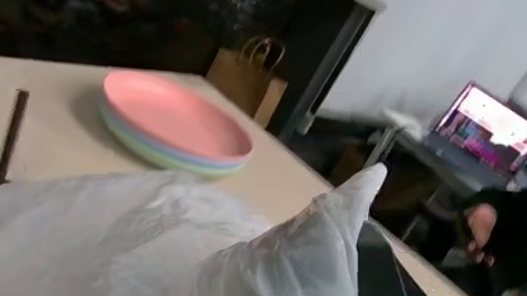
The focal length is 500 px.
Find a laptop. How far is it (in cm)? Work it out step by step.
Location: (480, 135)
Edges: (445, 112), (525, 163)
Span in pixels = √((525 - 445)² + (163 - 112)²) = 95 px
True span ≈ 31.6 cm
Depth = focal length · true span / span in pixels = 500 · 31.6 / 95 = 166.3 cm
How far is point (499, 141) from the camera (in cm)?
161.9
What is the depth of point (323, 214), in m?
0.07
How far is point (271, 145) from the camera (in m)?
0.78
